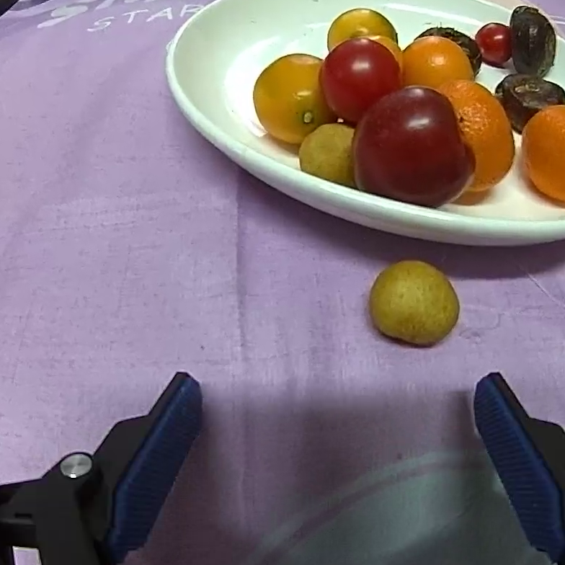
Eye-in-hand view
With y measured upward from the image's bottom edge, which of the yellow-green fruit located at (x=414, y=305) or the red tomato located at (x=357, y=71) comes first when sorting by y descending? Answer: the red tomato
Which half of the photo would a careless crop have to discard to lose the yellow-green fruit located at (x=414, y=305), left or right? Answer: right
